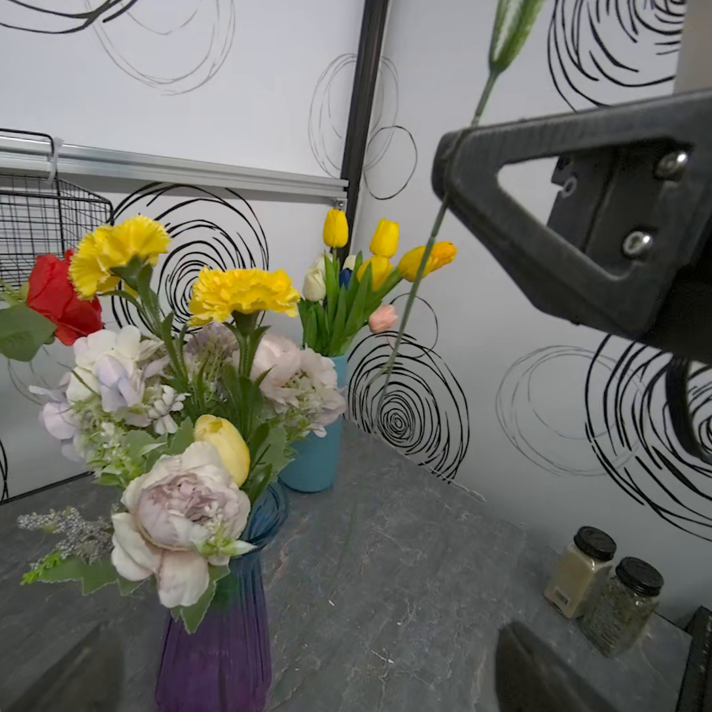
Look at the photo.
(1) Please report the distance between the lens and the yellow carnation at (252, 290).
Solution: 0.262 m.
(2) What's the horizontal offset of the yellow carnation at (252, 290) from the tool tip in this view?
Solution: Left by 0.035 m.
(3) How far are the pincers' tips from the yellow tulip bud at (213, 429)?
Solution: 0.170 m.
(4) As viewed from the wrist camera, by how much is the yellow carnation at (252, 290) above or below the gripper's line?
Solution: Up by 0.017 m.
